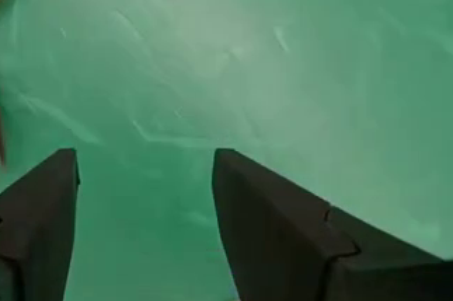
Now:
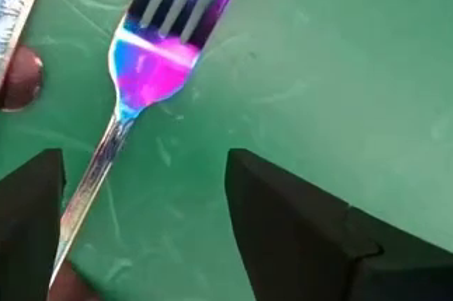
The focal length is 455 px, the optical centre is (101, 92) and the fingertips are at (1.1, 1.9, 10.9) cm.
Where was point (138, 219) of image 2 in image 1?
[32, 29]
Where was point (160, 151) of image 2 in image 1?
out of view
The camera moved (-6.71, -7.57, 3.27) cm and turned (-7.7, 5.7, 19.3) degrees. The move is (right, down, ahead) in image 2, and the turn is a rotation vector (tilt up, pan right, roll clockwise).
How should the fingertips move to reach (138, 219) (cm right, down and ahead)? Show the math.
In image 1: (32, 29)
Lens distortion: small
With the camera's turn undone = (32, 29) rotated by (7.7, -5.7, -19.3) degrees = (-45, 0)
Shift in y = 0 - 219 = -219 px
Pixels from centre = 0 - 92 = -92 px
Depth = (focal length * move down - pixels from centre * move ahead) / shift = (455 * (-7.57) - (-92) * 3.27) / (-219) = (-3444.35 - (-300.84)) / (-219) = -3143.51 / (-219) = 14.4 cm
Right of the camera = (x - centre x) * depth / focal length = (138 - 101) * 14.4 / 455 = 1.2 cm
Down from the camera = (y - centre y) * depth / focal length = (219 - 92) * 14.4 / 455 = 4.0 cm
Offset = (right, down, depth) - fingertips = (1.2, 4.0, 14.4) - (1.1, 1.9, 10.9) = (0.1, 2.1, 3.5) cm
Between the fingers? no
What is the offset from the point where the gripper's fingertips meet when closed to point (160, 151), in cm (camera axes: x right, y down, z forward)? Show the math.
In image 1: out of view, so can't triangulate
Estimated depth ~ 13.8 cm
Right of the camera = (x - centre x) * depth / focal length = (160 - 101) * 13.8 / 455 = 1.8 cm
Down from the camera = (y - centre y) * depth / focal length = (151 - 92) * 13.8 / 455 = 1.8 cm
Offset = (right, down, depth) - fingertips = (1.8, 1.8, 13.8) - (1.1, 1.9, 10.9) = (0.7, -0.1, 2.9) cm
Between the fingers? no
